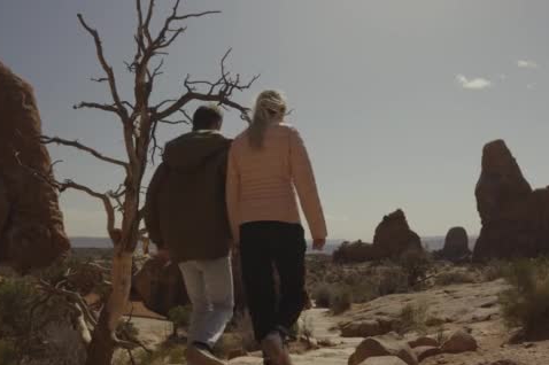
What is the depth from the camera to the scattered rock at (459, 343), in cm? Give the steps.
Edge pixels: (440, 347), (477, 342)
True size parallel to the image plane ≈ 36.8 cm
Apparent size = √((477 - 440)² + (347 - 342)²) = 37 px
Focal length ≈ 560 px
Depth = focal length × true size / apparent size = 560 × 36.8 / 37 = 557.0 cm
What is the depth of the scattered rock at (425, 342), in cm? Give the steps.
Edge pixels: (407, 342), (437, 340)
True size parallel to the image plane ≈ 32.1 cm
Apparent size = √((437 - 407)² + (342 - 340)²) = 30 px
Depth = focal length × true size / apparent size = 560 × 32.1 / 30 = 599.2 cm
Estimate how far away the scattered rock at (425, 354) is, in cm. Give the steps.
Edge pixels: (416, 357), (439, 348)
True size parallel to the image plane ≈ 24.3 cm
Apparent size = √((439 - 416)² + (357 - 348)²) = 25 px
Depth = focal length × true size / apparent size = 560 × 24.3 / 25 = 544.3 cm
